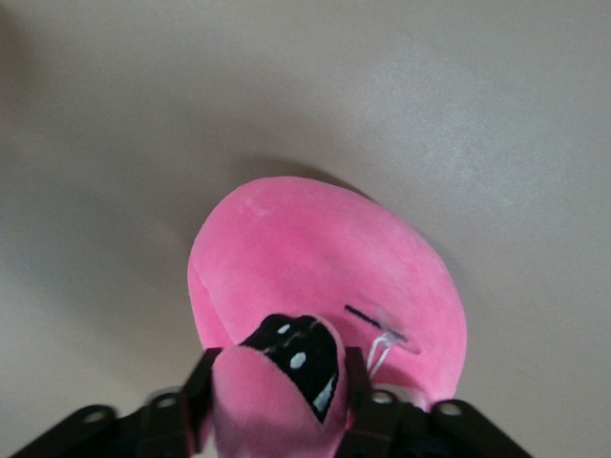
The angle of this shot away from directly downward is 18 deg.
